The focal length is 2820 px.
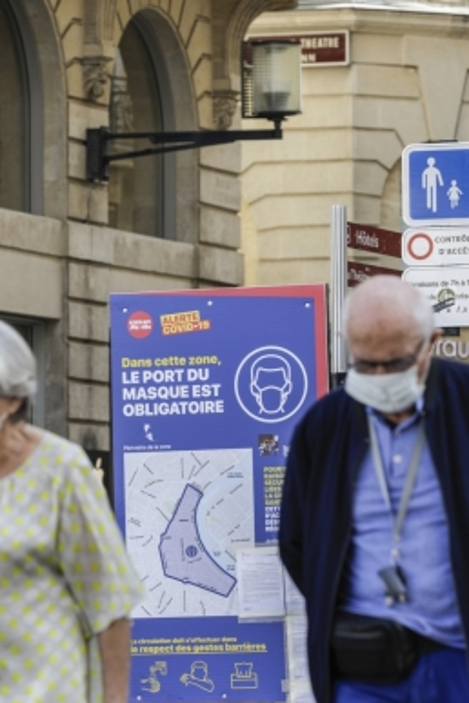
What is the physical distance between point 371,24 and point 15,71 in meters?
9.20

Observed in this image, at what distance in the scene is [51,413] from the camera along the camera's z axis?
22.4m

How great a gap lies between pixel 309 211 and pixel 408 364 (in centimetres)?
2421

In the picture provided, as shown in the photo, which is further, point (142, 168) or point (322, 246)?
point (322, 246)

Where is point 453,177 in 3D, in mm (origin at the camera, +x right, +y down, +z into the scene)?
(1133, -903, 14595)

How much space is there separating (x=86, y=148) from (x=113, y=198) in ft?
4.30

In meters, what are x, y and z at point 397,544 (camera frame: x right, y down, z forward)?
(0.38, 0.45, 6.62)

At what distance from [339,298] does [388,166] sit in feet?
61.0

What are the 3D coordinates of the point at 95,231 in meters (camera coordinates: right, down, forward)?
(-1.12, -0.97, 22.79)

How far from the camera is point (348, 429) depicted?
6.80 meters

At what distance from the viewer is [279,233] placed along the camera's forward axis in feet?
101

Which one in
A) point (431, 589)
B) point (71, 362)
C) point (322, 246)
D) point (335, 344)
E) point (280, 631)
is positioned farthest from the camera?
point (322, 246)

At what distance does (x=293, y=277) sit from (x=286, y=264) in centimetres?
16

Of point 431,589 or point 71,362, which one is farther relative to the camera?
point 71,362

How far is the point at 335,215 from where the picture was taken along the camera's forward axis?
12.8m

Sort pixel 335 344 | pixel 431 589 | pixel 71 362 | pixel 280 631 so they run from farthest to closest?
pixel 71 362
pixel 335 344
pixel 280 631
pixel 431 589

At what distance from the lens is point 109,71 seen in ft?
75.7

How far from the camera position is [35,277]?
21919 millimetres

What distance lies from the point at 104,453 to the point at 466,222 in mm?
6089

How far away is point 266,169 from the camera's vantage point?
31.0 metres

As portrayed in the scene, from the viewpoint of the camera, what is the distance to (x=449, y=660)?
21.7ft

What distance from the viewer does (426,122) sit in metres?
31.4

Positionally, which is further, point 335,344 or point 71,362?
point 71,362
